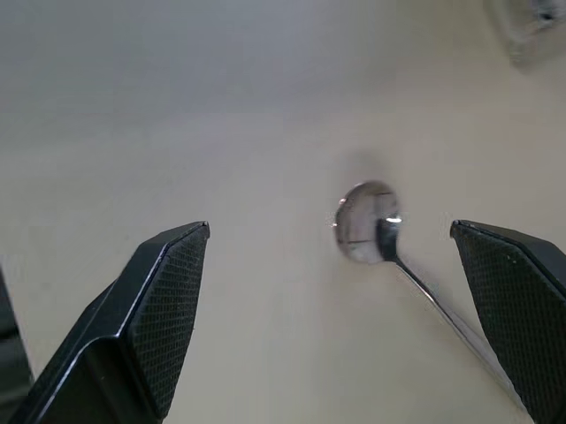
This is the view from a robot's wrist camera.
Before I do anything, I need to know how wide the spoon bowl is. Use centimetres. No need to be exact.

4

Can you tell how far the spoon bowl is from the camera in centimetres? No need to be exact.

20

